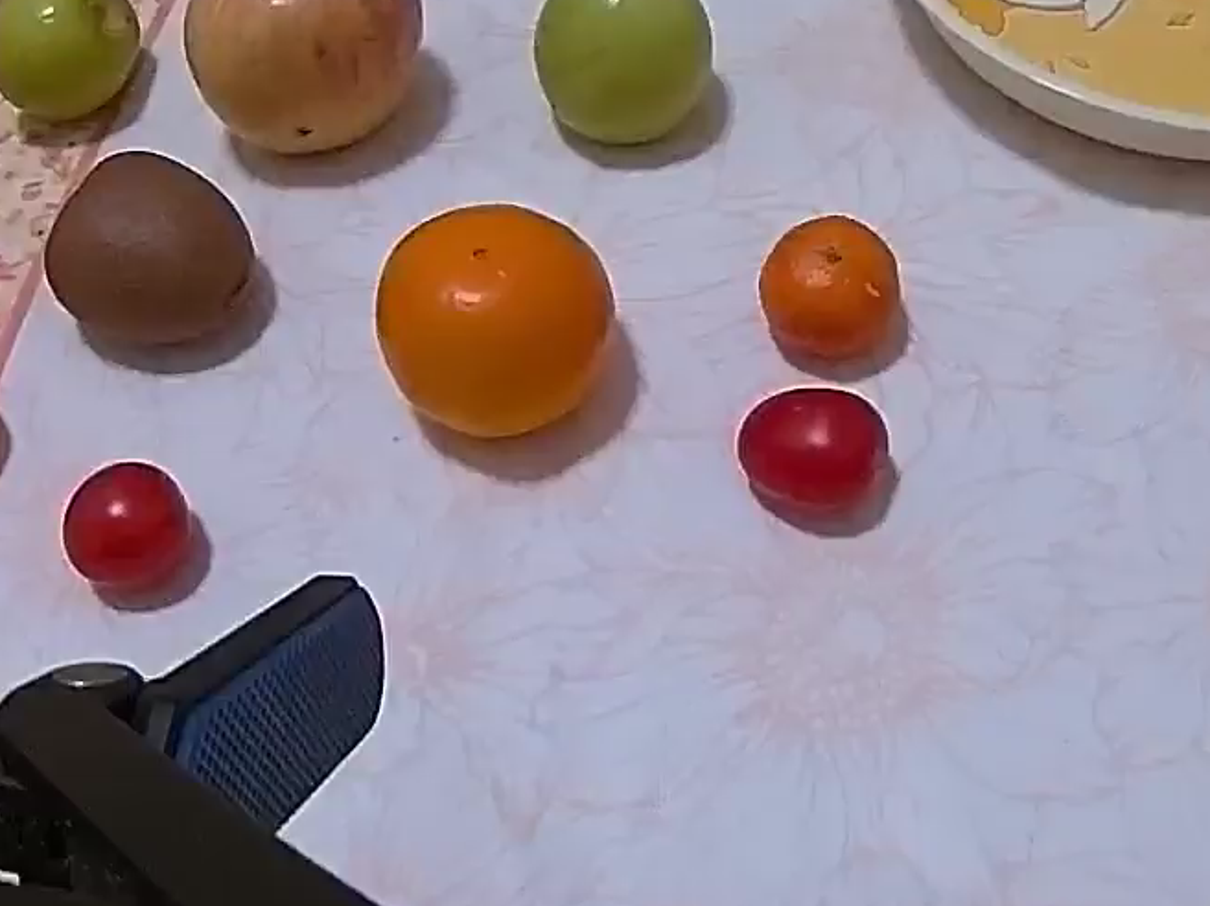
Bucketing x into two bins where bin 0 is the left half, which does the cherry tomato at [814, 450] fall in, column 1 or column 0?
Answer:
Column 1.
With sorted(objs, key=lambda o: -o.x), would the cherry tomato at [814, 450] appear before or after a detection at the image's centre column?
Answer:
Before.
